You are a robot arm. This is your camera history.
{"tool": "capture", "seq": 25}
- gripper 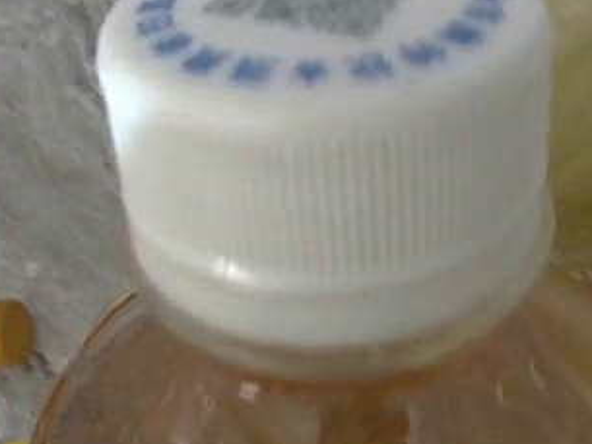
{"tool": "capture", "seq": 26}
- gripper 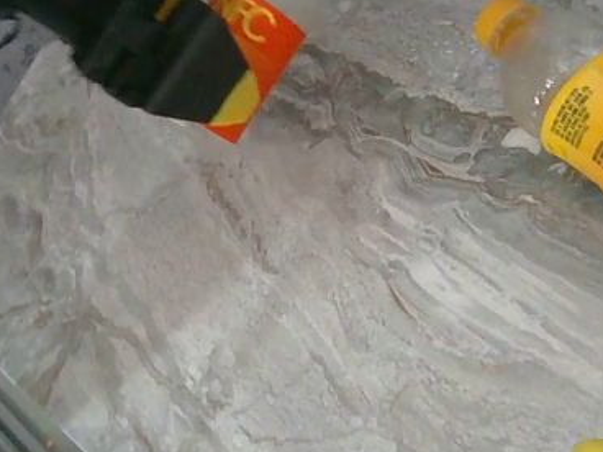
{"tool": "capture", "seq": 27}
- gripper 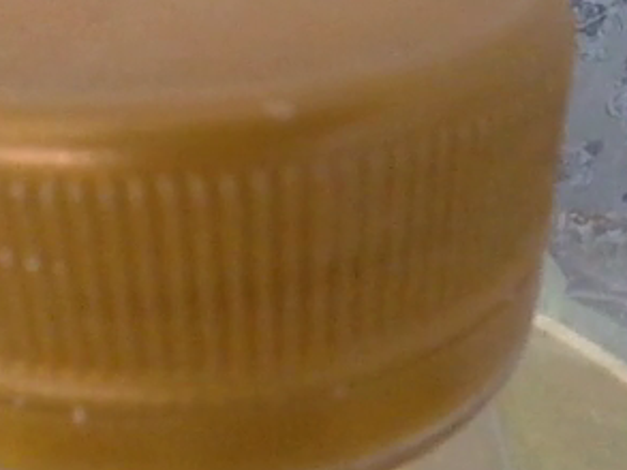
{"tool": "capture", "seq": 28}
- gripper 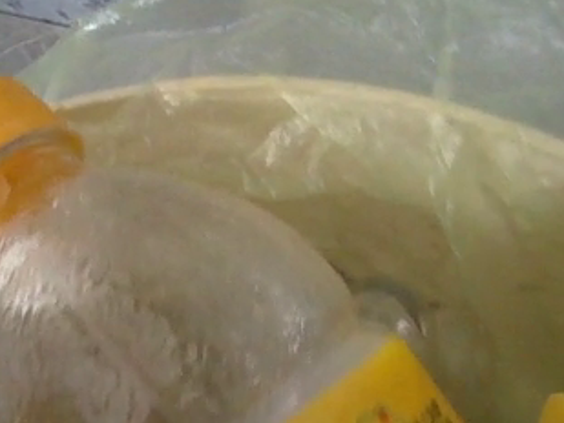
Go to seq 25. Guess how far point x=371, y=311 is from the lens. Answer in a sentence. It's roughly 0.063 m from the lens.
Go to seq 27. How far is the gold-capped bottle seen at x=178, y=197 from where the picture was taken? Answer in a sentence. The depth is 0.049 m.
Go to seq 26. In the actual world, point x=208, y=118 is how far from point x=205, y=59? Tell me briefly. About 0.032 m apart.
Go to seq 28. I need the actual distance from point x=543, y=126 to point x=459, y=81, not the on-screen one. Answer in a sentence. It's about 0.016 m.
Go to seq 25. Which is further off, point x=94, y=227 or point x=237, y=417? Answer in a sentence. The more distant is point x=94, y=227.
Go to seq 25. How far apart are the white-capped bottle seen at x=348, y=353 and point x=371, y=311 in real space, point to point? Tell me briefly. About 0.005 m.
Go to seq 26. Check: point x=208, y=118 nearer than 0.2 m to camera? nope
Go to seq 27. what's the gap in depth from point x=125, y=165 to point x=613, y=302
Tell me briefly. 0.429 m.
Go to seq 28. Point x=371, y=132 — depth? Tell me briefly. About 0.136 m.
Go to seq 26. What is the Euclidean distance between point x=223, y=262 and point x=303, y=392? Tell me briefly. 0.109 m or so.
